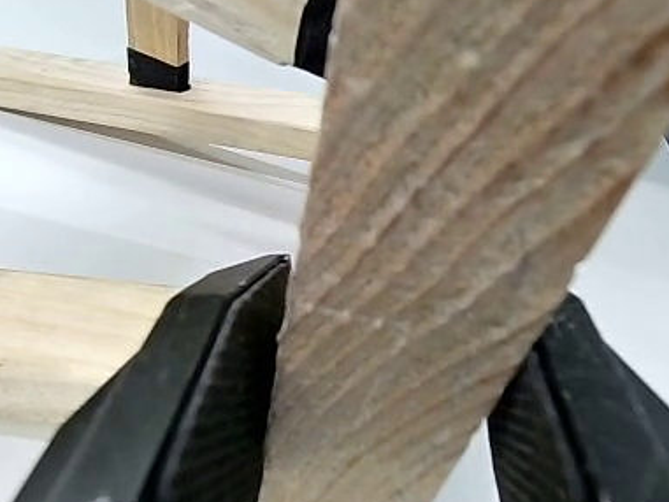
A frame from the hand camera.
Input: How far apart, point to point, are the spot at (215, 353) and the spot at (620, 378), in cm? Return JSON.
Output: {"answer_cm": 5.2}
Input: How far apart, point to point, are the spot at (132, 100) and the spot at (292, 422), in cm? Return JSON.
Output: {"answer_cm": 23.4}
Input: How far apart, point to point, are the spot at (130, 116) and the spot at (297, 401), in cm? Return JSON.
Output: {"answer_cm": 23.4}
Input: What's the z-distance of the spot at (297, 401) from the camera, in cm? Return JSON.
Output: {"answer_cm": 7.5}
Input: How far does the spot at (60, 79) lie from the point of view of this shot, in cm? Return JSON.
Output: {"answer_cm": 27.0}
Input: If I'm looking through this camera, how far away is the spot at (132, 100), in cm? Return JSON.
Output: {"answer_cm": 27.0}
